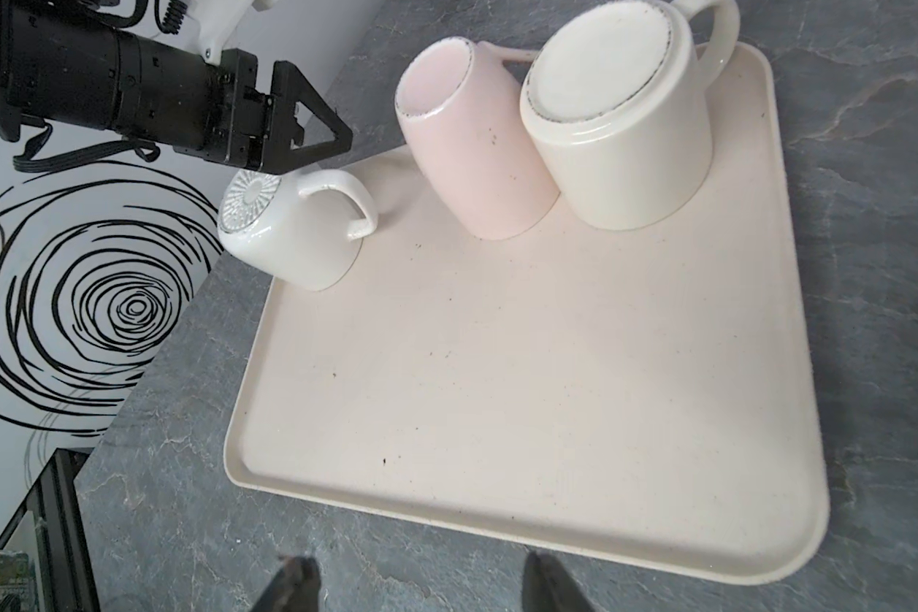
### Which side should I shove the white mug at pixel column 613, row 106 from, right or left, so it slides out of the frame across the closer side edge?
Left

### If the next step is grabbing the white mug, which way, left or right in the camera image, should the gripper head?
Right

